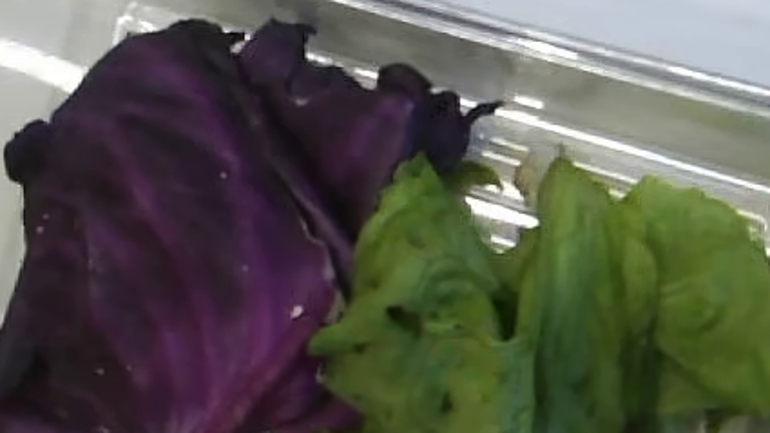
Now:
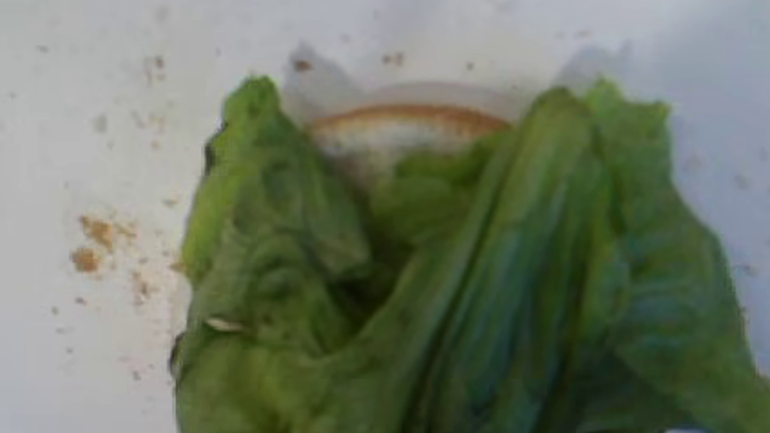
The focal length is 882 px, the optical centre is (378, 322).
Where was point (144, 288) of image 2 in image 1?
out of view
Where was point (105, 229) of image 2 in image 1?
out of view
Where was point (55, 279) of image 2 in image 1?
out of view
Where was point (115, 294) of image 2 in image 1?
out of view
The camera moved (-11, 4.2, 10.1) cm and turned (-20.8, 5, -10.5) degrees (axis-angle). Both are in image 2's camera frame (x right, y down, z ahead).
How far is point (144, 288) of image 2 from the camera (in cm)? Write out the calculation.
Same point in image 1: out of view, so can't triangulate
Estimated depth ≈ 17.6 cm
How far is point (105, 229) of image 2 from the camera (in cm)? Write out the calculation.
Same point in image 1: out of view, so can't triangulate
Estimated depth ≈ 17.3 cm
